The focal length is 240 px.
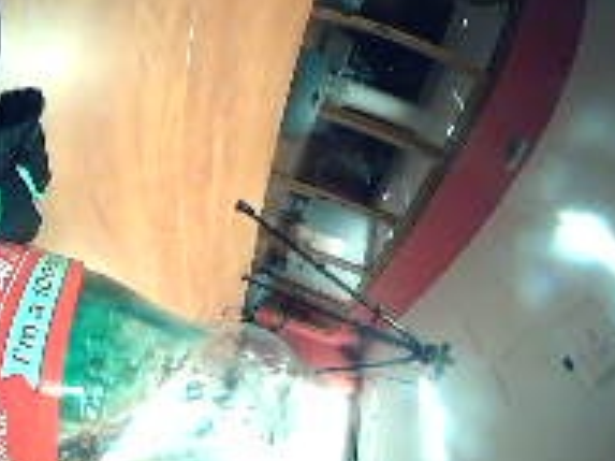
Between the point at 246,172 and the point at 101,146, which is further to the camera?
the point at 246,172

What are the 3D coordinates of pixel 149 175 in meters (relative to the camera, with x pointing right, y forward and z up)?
(-0.197, 0.266, 0.070)

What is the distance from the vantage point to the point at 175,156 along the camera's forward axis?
1.010 ft

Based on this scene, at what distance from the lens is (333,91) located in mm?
1751

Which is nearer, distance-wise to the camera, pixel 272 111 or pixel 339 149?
pixel 272 111

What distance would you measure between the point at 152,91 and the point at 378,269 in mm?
2068

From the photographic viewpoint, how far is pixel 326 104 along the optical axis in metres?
1.741

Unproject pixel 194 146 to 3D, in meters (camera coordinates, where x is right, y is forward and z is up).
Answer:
(-0.178, 0.352, 0.134)

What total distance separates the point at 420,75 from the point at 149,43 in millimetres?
2932

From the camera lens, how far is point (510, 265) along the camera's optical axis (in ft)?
4.282

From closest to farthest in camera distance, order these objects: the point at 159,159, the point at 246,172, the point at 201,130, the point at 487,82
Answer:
the point at 159,159 < the point at 201,130 < the point at 246,172 < the point at 487,82

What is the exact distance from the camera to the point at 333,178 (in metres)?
3.147

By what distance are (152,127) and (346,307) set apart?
7.477 feet

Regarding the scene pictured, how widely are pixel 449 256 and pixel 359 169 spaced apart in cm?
156.1

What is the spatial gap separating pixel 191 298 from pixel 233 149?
13.99 inches

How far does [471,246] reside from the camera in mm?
1742

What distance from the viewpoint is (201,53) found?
26.9 cm

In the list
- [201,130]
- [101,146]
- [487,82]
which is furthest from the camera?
[487,82]

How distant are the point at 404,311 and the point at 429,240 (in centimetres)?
106.4

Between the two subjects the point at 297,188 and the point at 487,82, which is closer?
the point at 487,82

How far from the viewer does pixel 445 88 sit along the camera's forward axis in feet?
5.386

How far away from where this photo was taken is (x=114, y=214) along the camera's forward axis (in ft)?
0.733

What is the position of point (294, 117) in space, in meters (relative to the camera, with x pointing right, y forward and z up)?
(-0.054, 1.011, 0.496)
